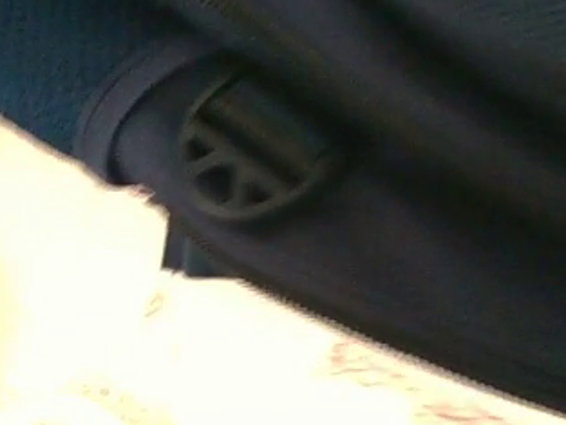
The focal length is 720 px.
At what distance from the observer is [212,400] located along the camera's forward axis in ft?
0.886

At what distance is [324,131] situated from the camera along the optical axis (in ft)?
0.494

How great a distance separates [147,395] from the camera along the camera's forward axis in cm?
28.5

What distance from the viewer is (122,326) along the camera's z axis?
0.296m

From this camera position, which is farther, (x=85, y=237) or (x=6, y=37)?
(x=85, y=237)

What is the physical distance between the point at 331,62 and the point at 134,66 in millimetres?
43

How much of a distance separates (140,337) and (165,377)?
2.0 cm

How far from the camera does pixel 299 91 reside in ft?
0.495

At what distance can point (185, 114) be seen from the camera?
0.503 ft

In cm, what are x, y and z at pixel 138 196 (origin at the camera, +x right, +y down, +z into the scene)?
(-6.0, -0.6, 29.9)

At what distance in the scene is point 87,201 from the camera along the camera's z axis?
0.313 metres

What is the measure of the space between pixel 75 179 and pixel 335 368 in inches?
5.80

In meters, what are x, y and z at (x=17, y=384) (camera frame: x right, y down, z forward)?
(-0.120, 0.078, 0.322)

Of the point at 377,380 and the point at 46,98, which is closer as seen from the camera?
the point at 46,98

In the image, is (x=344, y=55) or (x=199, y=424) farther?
(x=199, y=424)

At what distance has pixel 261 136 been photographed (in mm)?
150

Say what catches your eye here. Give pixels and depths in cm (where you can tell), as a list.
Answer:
- black buckle (248, 158): 14.9 cm
- bag (543, 94)

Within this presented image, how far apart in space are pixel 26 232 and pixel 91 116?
0.191 metres
